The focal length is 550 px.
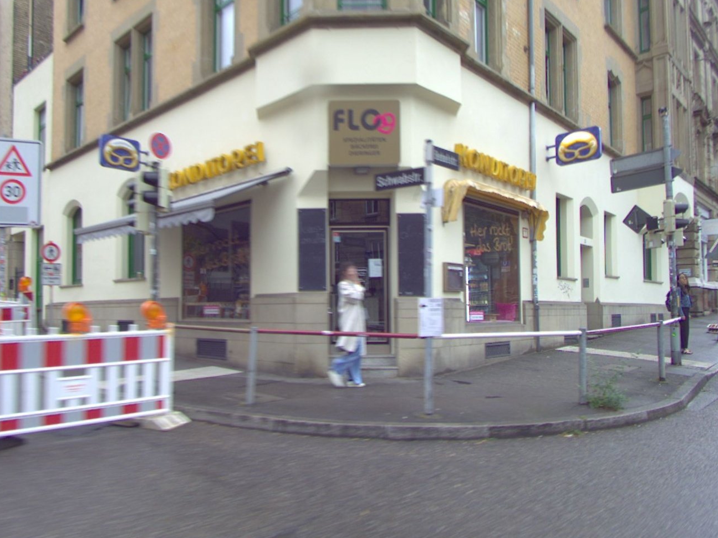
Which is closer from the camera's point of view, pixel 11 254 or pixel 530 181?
pixel 530 181

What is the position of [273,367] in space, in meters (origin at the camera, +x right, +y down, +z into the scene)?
(-1.42, 1.57, 9.00)

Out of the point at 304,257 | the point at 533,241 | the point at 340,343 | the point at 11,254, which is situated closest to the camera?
the point at 340,343

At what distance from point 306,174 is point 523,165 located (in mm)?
4955

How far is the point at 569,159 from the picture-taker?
12707 mm

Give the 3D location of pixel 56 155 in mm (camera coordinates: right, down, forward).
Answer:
(-9108, -3311, 15692)

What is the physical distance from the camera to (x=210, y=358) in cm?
1014

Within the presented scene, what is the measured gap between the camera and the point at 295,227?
8964mm

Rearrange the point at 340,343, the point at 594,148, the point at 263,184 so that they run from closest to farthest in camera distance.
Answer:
the point at 340,343
the point at 263,184
the point at 594,148

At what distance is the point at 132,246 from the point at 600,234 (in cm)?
1226

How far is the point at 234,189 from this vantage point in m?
9.20

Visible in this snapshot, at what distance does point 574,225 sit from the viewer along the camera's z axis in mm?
14175

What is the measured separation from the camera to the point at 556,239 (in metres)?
13.1

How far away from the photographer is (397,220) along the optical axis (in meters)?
9.05

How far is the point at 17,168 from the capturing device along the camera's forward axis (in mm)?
12018

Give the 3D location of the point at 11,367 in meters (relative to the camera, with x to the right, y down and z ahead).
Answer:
(-3.24, 0.88, 4.76)

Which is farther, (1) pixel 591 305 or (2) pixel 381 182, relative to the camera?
(1) pixel 591 305

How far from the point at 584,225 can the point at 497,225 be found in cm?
558

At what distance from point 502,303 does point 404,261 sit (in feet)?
11.8

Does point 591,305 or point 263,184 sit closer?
point 263,184

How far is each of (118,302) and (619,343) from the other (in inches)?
467

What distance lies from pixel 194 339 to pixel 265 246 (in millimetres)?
2639

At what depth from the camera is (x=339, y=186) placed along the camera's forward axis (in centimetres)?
913
